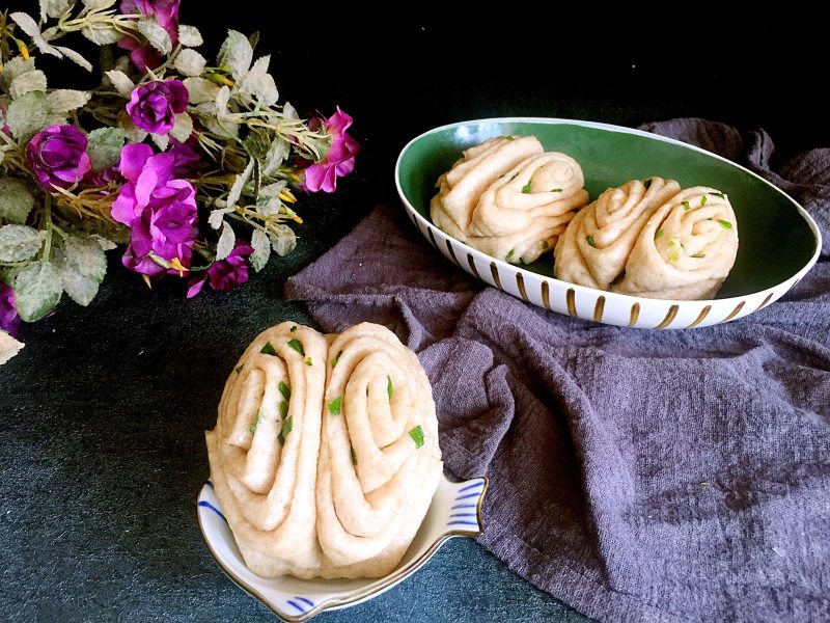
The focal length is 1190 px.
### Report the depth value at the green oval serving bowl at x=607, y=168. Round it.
73 centimetres

